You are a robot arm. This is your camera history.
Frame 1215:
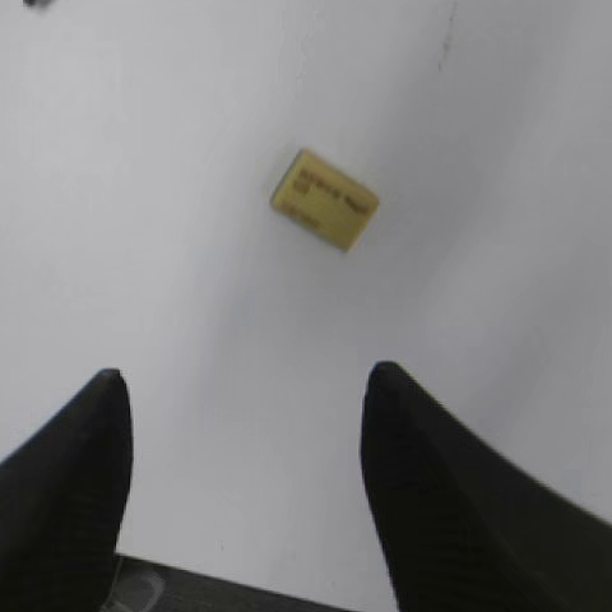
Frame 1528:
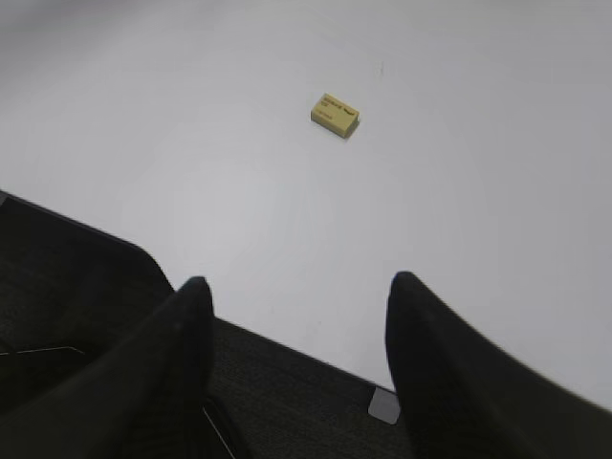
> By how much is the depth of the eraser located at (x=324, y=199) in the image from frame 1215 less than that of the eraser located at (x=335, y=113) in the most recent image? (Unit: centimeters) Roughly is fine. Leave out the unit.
15
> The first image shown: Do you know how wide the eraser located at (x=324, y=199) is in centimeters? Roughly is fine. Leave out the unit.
2
